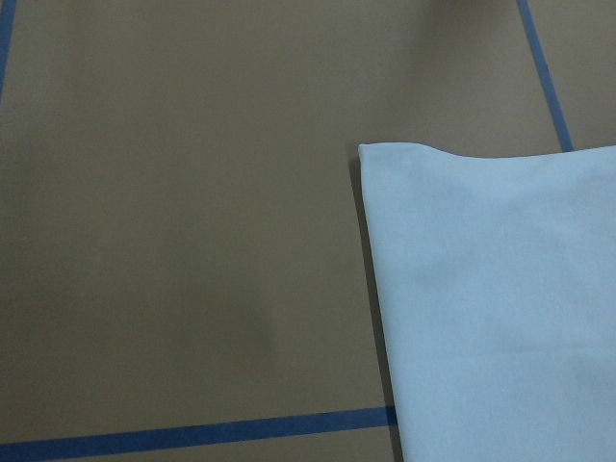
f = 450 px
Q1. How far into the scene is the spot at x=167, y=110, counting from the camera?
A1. About 30.1 cm from the camera.

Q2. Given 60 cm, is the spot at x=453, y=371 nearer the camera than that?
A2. Yep.

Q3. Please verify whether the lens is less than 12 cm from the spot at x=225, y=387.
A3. Nope.

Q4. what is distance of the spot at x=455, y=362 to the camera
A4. 26.4 cm.

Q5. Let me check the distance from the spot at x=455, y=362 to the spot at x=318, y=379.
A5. Roughly 8.2 cm in a straight line.

